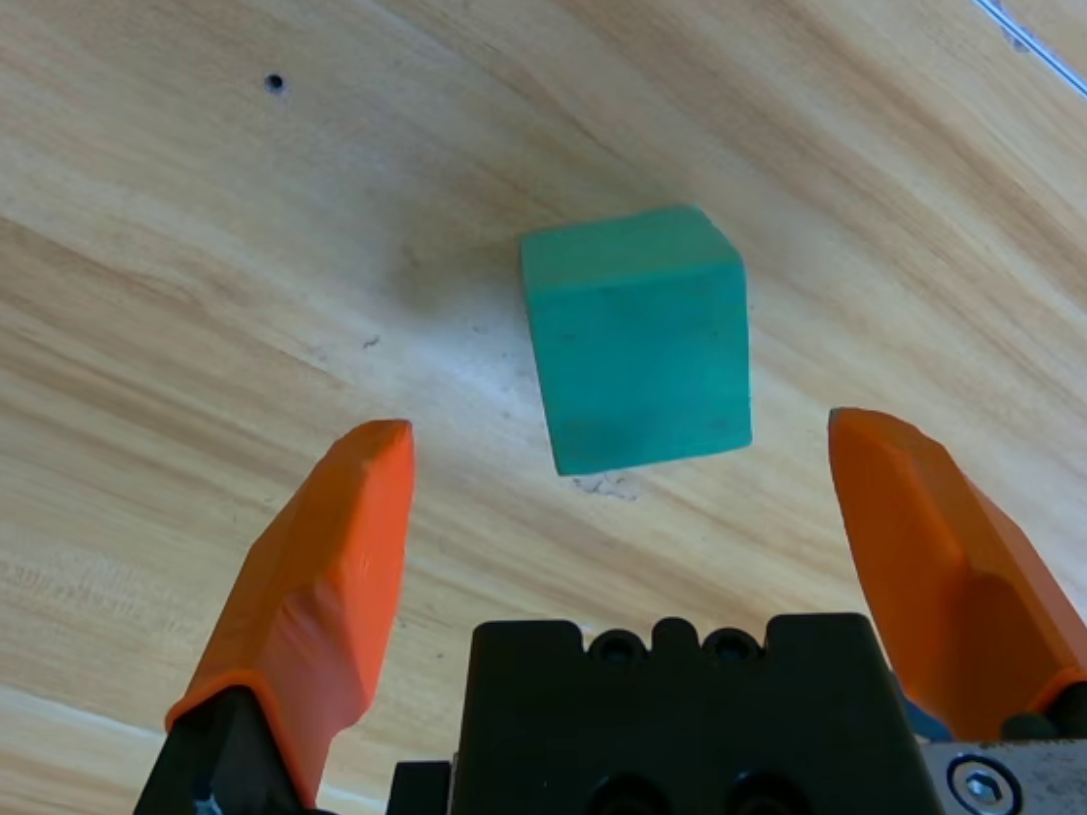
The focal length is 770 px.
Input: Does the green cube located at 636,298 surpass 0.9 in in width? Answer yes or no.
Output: yes
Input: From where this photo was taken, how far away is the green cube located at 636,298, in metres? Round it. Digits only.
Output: 0.14
